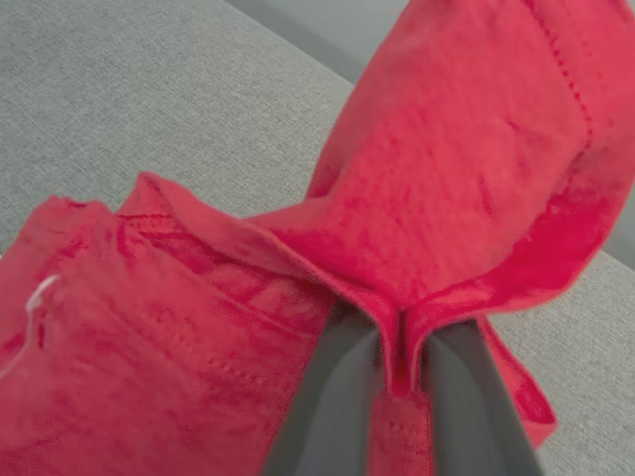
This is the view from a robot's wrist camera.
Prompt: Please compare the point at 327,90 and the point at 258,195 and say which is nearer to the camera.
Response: The point at 258,195.

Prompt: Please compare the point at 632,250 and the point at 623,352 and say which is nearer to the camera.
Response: The point at 623,352.

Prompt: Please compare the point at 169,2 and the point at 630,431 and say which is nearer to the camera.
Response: The point at 630,431.

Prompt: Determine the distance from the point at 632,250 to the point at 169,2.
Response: 51.6 cm.

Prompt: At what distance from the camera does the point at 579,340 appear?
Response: 26.7 cm.

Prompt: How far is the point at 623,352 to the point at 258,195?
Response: 22.8 cm.

